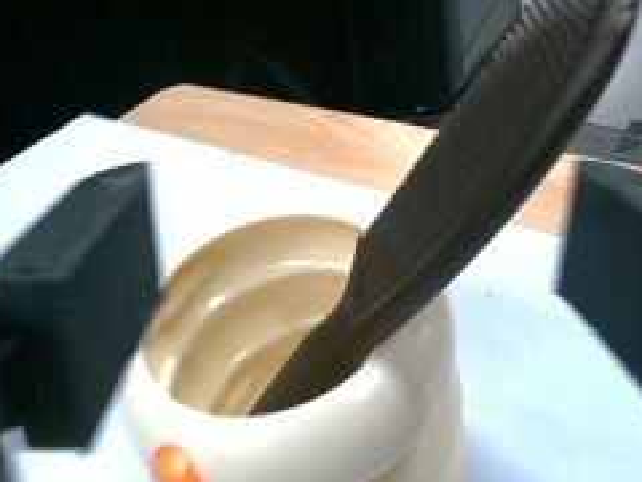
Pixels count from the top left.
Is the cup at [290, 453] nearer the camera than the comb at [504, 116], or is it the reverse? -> The comb
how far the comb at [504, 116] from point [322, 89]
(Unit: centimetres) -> 142.2 cm
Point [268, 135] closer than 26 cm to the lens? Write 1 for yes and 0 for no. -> 0
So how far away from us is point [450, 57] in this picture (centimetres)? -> 153.2 cm
